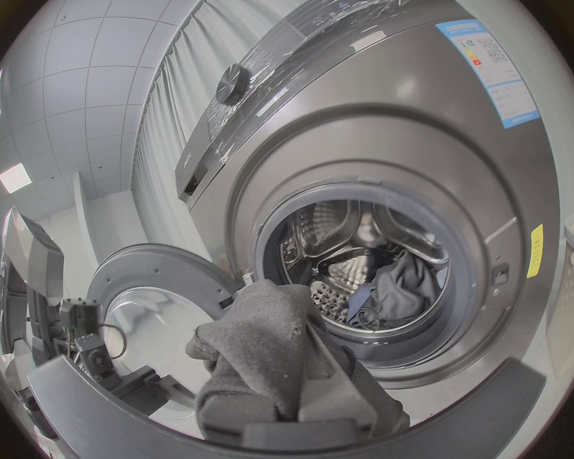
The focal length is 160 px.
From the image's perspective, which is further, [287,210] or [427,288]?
[427,288]

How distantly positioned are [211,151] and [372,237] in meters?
0.42

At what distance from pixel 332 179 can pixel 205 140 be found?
214 millimetres

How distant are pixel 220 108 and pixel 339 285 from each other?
22.76 inches

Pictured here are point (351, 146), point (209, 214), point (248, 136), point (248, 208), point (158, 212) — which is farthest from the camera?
point (158, 212)

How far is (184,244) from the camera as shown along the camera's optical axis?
1.64m

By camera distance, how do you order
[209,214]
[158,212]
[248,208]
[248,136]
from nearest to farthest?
1. [248,136]
2. [248,208]
3. [209,214]
4. [158,212]

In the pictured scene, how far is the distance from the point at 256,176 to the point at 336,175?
0.11 metres

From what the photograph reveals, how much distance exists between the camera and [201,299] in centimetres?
26.9

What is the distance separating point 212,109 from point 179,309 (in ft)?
1.18

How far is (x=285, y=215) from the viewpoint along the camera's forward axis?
20.6 centimetres

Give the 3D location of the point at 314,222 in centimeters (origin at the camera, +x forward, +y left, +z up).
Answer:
(52.9, -9.1, 2.4)

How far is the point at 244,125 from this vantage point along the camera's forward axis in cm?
18.3

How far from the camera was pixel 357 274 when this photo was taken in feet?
1.61

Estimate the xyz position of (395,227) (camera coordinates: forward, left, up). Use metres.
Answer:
(0.372, -0.279, 0.005)

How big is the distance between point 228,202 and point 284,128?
15.1 centimetres

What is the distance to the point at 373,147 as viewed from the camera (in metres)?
0.13

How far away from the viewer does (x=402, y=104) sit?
97mm

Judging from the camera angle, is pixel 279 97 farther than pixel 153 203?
No

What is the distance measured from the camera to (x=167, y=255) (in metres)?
0.26

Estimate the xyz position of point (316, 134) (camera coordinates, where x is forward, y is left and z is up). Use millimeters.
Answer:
(152, -30, 98)

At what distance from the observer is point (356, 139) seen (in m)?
0.13

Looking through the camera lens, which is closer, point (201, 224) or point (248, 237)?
point (248, 237)
